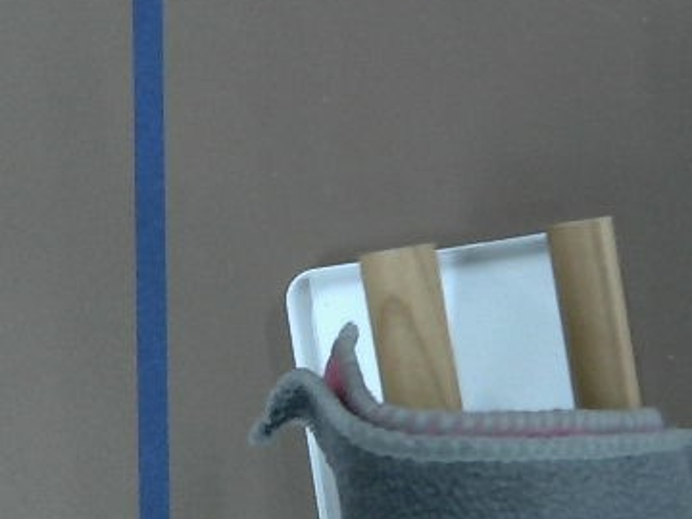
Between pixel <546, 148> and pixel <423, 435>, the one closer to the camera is pixel <423, 435>.
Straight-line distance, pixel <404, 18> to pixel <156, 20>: 8cm.
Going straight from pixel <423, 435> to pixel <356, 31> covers 17cm.
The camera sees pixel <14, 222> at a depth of 30cm.
